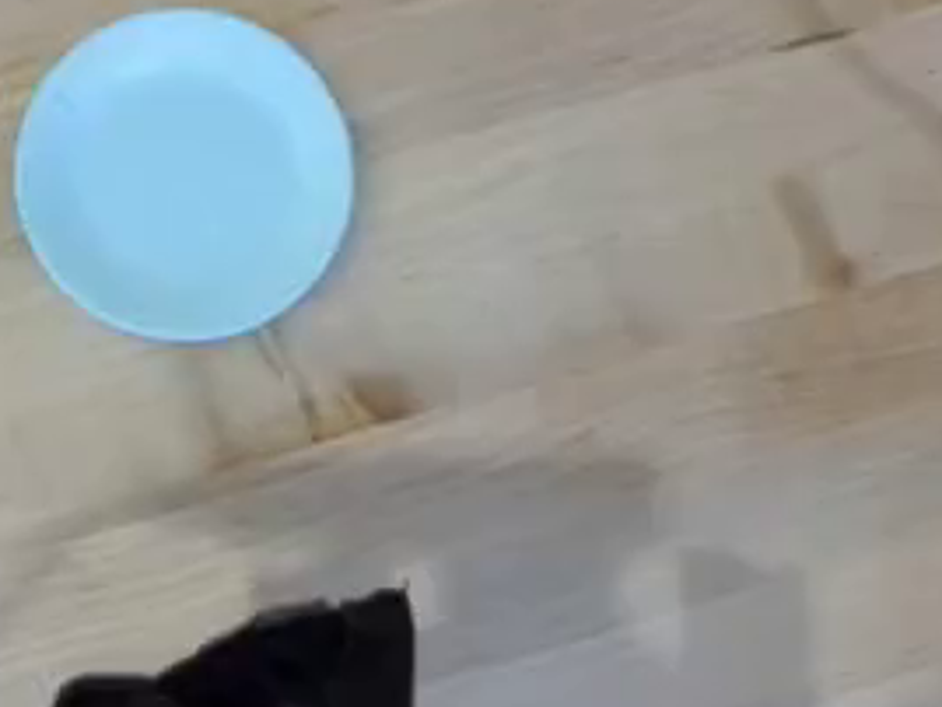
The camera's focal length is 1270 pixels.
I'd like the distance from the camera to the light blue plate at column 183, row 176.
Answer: 44 cm
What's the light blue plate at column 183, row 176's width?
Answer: 11 cm
